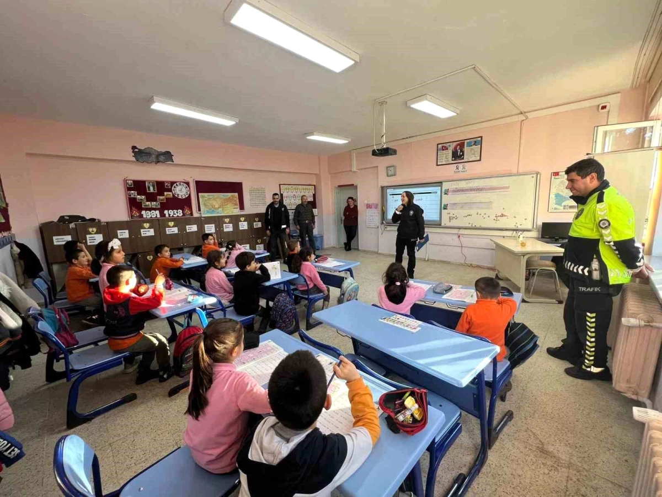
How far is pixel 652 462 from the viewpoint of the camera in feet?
2.72

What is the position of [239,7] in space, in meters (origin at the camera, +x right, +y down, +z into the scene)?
(-0.64, -1.68, 1.86)

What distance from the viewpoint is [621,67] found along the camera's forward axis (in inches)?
121

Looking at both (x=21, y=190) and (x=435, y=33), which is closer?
(x=435, y=33)

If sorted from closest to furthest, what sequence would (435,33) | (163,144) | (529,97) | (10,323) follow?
(10,323) → (435,33) → (529,97) → (163,144)

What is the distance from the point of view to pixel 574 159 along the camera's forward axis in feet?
14.0

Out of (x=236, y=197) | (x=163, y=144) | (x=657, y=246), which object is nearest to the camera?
(x=657, y=246)

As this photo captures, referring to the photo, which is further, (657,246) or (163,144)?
(163,144)

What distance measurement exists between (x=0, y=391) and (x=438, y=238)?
20.9ft

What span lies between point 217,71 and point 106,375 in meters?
3.12

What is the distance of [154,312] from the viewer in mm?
2109

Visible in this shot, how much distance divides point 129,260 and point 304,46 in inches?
189

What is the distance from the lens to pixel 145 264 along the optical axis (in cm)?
511

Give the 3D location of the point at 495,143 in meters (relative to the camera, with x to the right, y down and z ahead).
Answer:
(3.11, -1.98, 5.03)

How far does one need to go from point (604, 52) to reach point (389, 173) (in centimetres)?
417

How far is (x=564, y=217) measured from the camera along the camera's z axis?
4488mm

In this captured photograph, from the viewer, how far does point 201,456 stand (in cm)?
96

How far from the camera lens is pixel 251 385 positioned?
98cm

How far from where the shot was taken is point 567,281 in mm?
2385

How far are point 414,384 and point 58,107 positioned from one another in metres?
5.39

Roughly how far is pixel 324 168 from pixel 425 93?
4.76m

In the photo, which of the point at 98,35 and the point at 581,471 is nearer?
the point at 581,471

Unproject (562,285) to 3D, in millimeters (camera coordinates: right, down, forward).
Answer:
(3697, 593, 4230)
